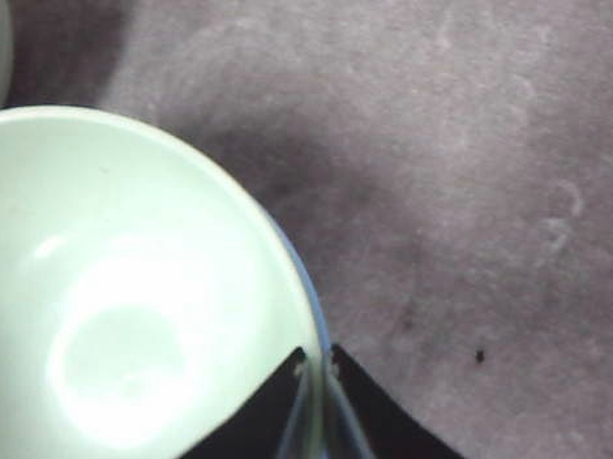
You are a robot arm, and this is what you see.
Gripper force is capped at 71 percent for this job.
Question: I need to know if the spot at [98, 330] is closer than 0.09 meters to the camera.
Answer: no

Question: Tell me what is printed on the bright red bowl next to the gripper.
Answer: The bowl next to the gripper is a pale whitish green, not bright red, and its visible inside looks plain.

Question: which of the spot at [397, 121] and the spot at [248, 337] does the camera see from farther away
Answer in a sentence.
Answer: The spot at [397, 121] lies farther out.

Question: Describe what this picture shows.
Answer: A close view from above shows a gripper with dark fingers at the rim of a shiny, pale whitish-green bowl on a mottled greyish-purple surface, with the edge of another pale object in the top left corner.

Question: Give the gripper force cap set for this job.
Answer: 71 percent

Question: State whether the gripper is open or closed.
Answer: The gripper is closed, with its fingers together at the bowl's rim.

